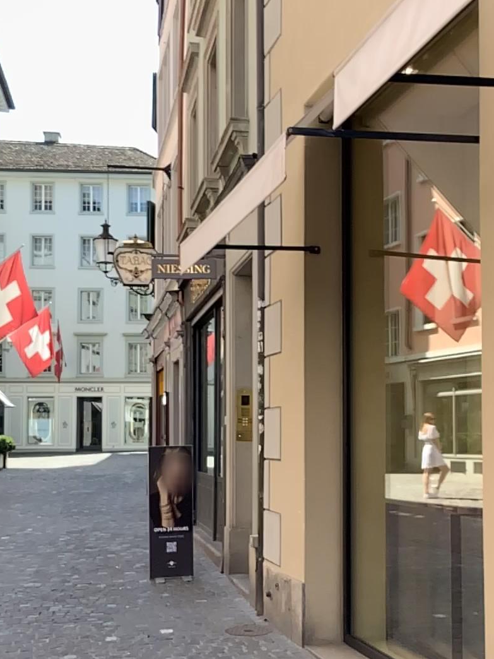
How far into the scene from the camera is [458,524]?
439 centimetres

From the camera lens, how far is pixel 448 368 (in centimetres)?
419

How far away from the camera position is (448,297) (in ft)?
13.6

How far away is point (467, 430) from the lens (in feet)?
13.4

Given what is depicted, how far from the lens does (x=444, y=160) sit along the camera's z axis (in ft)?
13.9
